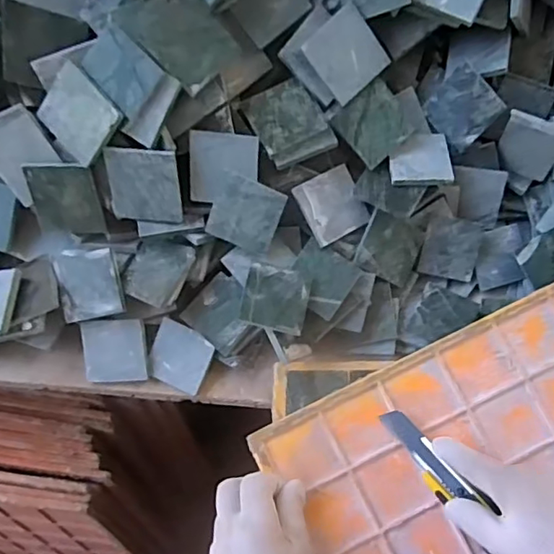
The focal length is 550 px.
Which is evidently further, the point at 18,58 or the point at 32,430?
the point at 32,430

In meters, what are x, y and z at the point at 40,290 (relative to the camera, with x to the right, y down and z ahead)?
(-0.185, 0.018, 0.482)

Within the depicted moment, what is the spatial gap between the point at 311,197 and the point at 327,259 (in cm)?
4.8

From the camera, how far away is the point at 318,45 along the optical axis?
44.9 centimetres

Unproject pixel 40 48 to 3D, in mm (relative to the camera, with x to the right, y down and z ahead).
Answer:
(-158, -148, 456)

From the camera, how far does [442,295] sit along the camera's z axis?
462 millimetres

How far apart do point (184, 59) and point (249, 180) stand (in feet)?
0.283

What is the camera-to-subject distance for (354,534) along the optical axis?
381 millimetres

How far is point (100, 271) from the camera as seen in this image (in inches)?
18.36

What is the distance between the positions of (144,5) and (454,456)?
14.74 inches

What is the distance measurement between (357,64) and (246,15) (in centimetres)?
8.6

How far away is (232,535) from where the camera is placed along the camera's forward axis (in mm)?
359

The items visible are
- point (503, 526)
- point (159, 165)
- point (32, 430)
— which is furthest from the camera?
point (32, 430)

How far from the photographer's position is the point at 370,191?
451 mm

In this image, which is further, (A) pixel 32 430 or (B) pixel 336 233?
(A) pixel 32 430

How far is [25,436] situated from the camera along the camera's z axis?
60.8 centimetres

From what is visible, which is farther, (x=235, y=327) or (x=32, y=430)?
(x=32, y=430)

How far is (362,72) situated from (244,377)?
0.828 ft

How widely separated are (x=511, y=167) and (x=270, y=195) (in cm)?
20.8

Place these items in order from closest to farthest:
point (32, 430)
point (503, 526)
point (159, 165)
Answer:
1. point (503, 526)
2. point (159, 165)
3. point (32, 430)

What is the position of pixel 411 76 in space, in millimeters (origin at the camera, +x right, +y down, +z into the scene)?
(111, -153, 478)

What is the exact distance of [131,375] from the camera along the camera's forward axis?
468 mm

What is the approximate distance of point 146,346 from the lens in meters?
0.471
